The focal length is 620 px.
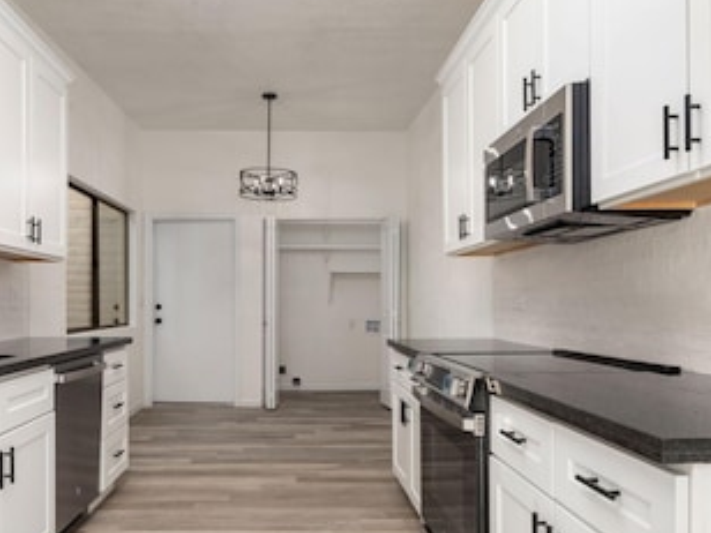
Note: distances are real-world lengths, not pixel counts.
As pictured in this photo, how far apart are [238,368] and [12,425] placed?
4135 mm

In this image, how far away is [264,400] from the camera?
613 centimetres

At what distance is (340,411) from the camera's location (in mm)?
5978

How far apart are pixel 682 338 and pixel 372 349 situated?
17.6 feet

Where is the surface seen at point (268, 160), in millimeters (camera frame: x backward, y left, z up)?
(-5953, 864, 992)

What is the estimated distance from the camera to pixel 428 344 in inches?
129

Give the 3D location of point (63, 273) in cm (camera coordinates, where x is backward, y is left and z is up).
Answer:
(-405, 201, -5)

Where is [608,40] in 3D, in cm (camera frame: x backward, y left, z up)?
(-188, -69, 62)

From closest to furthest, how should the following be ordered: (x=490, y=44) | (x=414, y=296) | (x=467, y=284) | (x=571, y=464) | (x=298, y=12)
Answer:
(x=571, y=464) < (x=490, y=44) < (x=298, y=12) < (x=467, y=284) < (x=414, y=296)

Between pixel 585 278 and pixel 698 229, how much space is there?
29.4 inches

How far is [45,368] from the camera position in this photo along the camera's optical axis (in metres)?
2.41

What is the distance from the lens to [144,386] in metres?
5.98

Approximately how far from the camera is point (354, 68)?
15.5 feet

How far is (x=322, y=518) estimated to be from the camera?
3.09 metres

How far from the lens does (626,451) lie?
45.8 inches

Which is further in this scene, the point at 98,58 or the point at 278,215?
the point at 278,215

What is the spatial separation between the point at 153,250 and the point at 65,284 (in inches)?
79.5

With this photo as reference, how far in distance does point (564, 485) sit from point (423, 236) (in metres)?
4.43

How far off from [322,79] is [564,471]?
13.3 feet

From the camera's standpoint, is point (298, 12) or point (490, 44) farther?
point (298, 12)

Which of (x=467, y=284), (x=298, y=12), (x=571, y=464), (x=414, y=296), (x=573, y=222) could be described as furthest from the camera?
(x=414, y=296)

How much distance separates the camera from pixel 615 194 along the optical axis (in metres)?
1.86

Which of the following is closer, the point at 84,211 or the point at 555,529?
the point at 555,529
